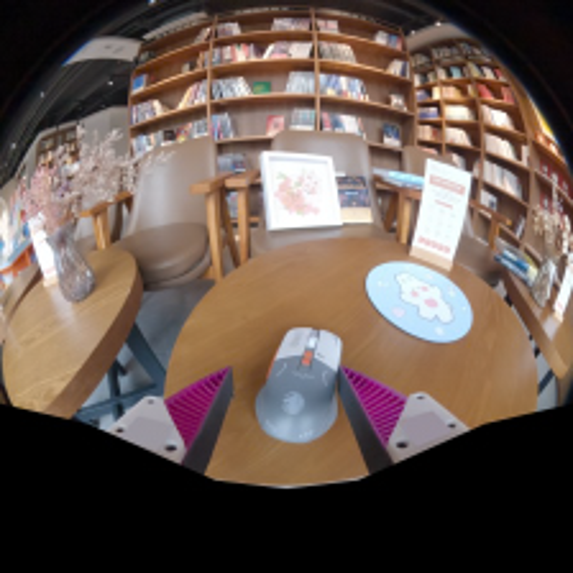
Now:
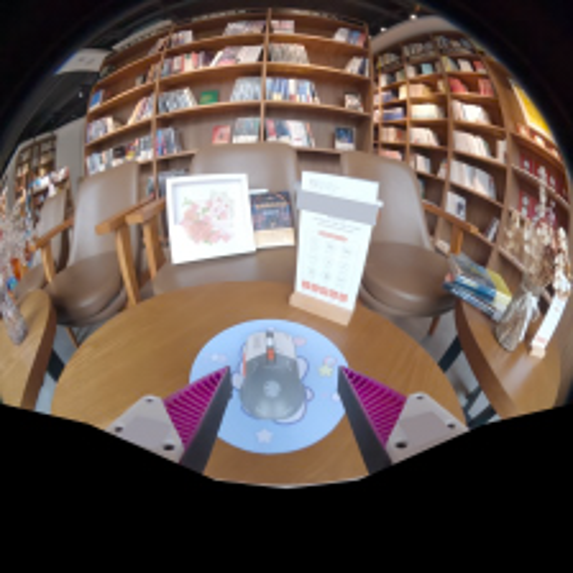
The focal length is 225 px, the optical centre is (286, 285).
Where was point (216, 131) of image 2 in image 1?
[270, 120]
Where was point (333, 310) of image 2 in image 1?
[441, 259]
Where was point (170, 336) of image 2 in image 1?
[329, 269]
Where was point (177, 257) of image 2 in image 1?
[273, 223]
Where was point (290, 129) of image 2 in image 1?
[344, 122]
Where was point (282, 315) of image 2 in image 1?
[408, 261]
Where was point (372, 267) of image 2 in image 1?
hidden
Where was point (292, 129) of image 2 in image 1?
[346, 122]
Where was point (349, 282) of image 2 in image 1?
[452, 239]
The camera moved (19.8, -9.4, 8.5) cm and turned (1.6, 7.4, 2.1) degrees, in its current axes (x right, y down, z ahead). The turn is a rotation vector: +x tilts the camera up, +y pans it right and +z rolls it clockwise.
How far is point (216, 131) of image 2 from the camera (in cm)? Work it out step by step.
Match in image 1: (270, 120)
Lens distortion: too large to triangulate
Estimated depth ≈ 147.1 cm
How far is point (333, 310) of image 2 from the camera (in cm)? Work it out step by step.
Match in image 1: (441, 259)
Lens distortion: too large to triangulate
Estimated depth ≈ 34.9 cm
